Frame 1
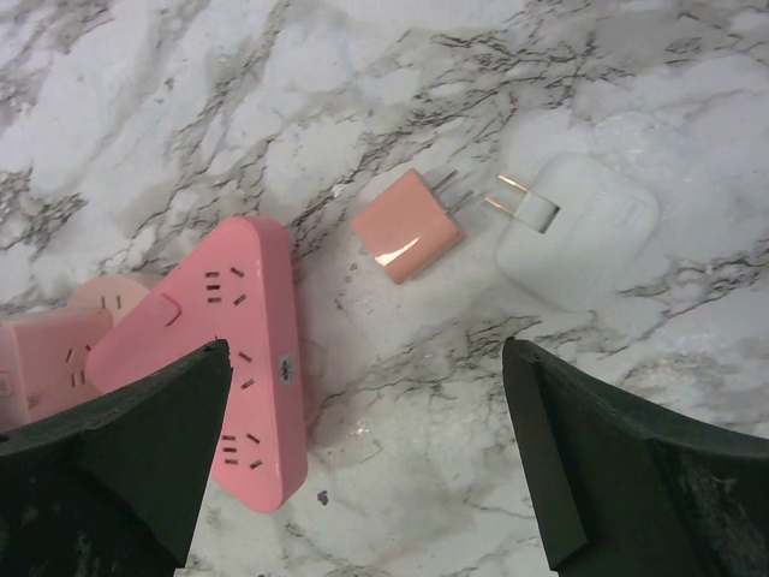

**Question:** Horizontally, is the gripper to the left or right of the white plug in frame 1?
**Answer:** left

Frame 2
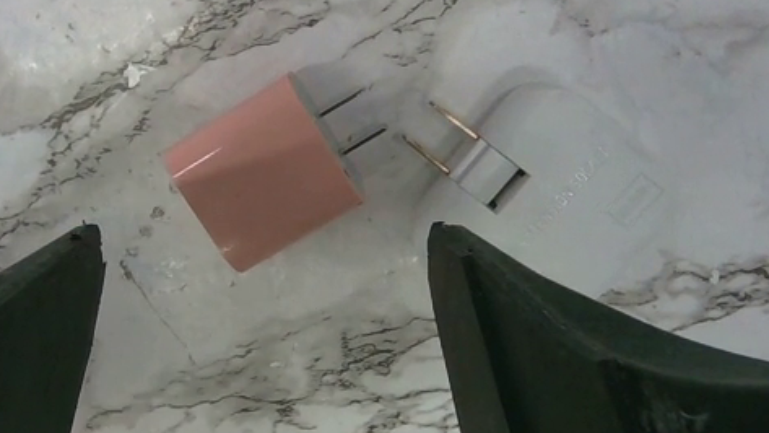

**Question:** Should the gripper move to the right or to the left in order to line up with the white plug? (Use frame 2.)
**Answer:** right

